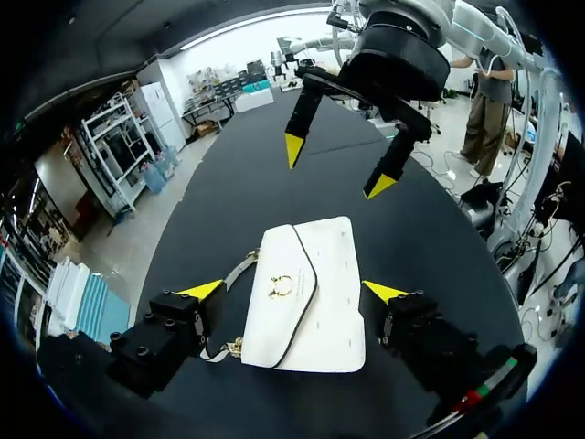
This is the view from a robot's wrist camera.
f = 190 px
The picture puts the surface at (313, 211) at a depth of 0.4m.
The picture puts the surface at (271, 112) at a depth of 1.1m.
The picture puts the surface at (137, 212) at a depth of 2.5m.
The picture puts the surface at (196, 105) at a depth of 4.3m.
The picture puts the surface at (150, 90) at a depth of 2.9m.
